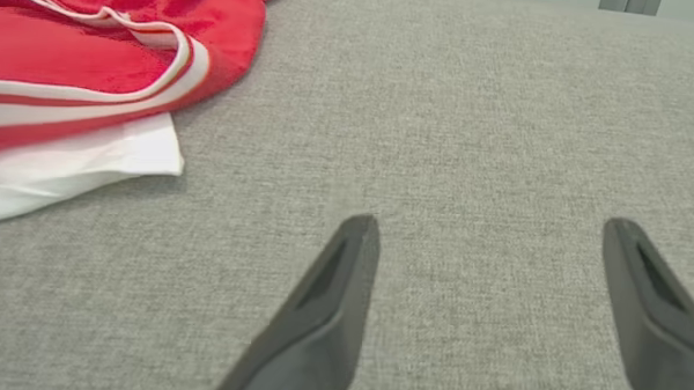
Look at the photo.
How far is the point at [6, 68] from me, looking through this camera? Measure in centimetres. 22.7cm
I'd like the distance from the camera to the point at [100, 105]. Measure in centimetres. 21.6cm
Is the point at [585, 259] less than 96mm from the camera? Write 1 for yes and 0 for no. 0
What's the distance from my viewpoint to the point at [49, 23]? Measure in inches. 10.4in
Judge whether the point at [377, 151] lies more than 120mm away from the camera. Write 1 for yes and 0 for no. 1
